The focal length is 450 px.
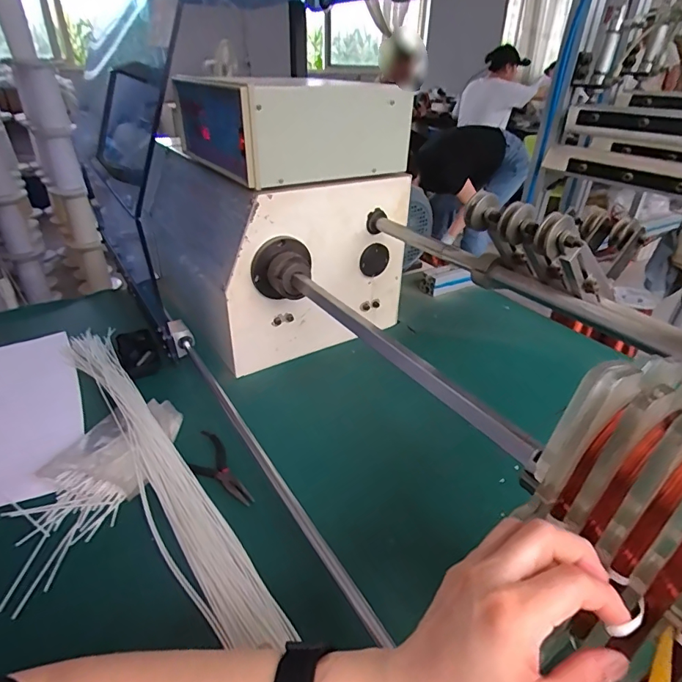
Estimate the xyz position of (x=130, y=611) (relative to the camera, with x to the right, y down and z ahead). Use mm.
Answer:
(-180, 232, 381)

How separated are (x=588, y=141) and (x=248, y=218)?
2.828 ft

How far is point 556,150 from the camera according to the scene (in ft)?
3.053

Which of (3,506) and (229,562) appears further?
(3,506)

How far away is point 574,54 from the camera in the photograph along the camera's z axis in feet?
2.754

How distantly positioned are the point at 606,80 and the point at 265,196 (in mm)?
719

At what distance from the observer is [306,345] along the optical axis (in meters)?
0.711

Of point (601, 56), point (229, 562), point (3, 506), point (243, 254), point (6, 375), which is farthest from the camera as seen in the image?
point (601, 56)

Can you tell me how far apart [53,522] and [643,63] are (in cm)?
124.4

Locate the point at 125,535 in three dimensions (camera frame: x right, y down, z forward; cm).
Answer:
(-21.3, 19.2, 44.0)

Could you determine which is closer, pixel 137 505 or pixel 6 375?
pixel 137 505

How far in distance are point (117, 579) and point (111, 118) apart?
23.41 inches

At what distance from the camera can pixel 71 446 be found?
1.713 ft

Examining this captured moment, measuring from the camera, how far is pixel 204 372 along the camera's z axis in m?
0.657

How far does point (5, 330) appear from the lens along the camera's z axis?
769mm

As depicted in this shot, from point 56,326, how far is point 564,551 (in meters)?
0.838

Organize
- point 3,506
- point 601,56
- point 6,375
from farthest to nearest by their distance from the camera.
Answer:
point 601,56 → point 6,375 → point 3,506

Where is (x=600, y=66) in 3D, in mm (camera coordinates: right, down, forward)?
(485, -514, 833)

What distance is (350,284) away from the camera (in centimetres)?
70.8

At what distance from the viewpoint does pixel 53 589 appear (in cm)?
39.4

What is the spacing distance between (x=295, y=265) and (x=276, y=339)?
0.120 m

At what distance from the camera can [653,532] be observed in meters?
0.223

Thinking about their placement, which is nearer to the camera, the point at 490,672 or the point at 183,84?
the point at 490,672
